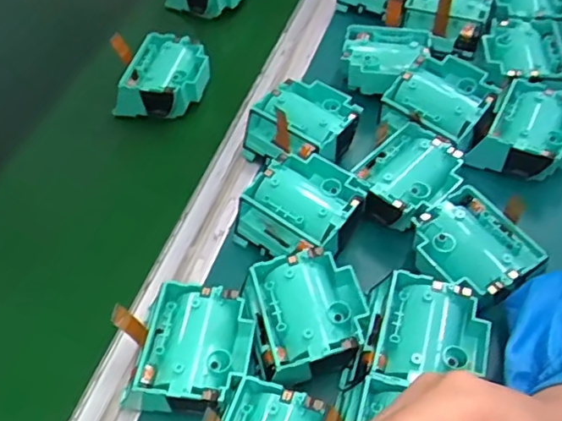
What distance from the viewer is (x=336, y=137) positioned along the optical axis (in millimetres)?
457

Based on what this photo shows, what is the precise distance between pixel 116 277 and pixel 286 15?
39.3 cm

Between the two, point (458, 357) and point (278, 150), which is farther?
point (278, 150)

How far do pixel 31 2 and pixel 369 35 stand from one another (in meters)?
0.481

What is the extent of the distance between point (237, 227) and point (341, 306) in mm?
111

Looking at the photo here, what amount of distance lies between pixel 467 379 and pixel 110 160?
0.559m

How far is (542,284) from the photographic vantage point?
35.3cm

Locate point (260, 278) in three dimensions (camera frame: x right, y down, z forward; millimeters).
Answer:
(-13, 44, 383)

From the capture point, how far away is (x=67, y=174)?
0.706m

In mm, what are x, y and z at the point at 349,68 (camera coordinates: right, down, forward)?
(58, -121, 505)

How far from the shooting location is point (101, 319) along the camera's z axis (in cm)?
79.2

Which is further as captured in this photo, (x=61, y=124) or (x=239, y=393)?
(x=61, y=124)

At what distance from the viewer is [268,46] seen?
0.658 meters

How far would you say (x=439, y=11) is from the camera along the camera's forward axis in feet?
1.786

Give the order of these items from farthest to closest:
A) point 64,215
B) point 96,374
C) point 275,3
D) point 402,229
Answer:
point 64,215, point 275,3, point 402,229, point 96,374

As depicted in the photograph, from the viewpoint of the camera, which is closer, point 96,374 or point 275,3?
point 96,374

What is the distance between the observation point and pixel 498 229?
400 mm

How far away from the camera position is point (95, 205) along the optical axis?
2.385 ft

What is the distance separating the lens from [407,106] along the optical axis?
1.542ft

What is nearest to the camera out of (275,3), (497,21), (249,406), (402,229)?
(249,406)

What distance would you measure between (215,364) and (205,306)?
0.126 ft

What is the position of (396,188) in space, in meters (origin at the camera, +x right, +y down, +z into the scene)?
(0.083, -0.015, 0.426)

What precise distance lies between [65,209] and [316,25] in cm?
37.4
